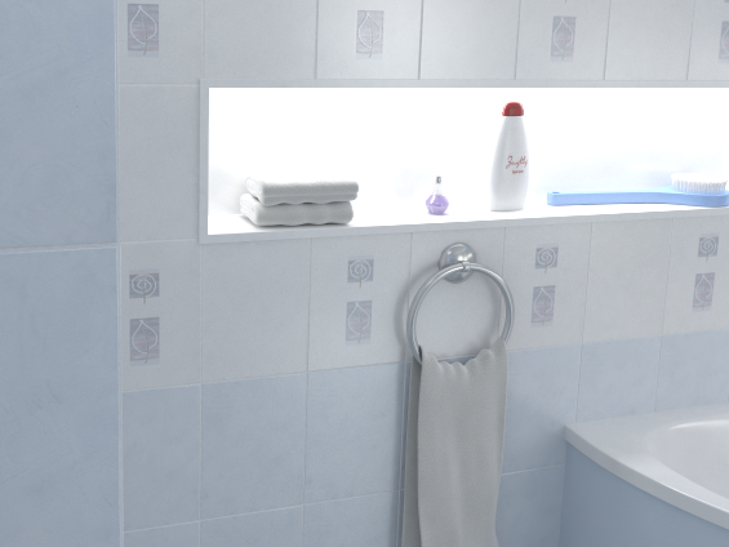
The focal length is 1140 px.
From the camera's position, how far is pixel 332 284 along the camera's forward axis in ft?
8.66

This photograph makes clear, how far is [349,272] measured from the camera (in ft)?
8.69

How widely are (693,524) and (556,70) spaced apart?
1.11 m

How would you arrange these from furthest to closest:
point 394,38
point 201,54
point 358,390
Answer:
point 358,390, point 394,38, point 201,54

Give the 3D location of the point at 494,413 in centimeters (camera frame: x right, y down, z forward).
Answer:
(32, 34, 283)

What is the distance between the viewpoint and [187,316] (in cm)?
252

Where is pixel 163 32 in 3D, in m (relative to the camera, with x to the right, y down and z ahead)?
(-0.41, -0.50, 2.35)

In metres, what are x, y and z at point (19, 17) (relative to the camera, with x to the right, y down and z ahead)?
(-0.27, -0.20, 0.88)

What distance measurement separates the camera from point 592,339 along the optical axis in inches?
117

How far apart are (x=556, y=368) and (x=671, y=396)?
0.40 meters

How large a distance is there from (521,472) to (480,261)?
60cm

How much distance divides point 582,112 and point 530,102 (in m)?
0.16

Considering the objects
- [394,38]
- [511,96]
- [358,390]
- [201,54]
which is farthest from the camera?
[511,96]

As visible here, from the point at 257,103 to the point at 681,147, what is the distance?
4.10 ft

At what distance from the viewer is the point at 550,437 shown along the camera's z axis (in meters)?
3.00

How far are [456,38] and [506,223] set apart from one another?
1.55 feet

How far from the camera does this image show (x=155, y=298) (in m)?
2.48

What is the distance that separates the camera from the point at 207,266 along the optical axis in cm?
251

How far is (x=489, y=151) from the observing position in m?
2.94

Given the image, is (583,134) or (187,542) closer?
(187,542)

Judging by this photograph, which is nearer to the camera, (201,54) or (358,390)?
(201,54)

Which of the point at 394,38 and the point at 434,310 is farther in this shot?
the point at 434,310

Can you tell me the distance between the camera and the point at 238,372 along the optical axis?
260 centimetres
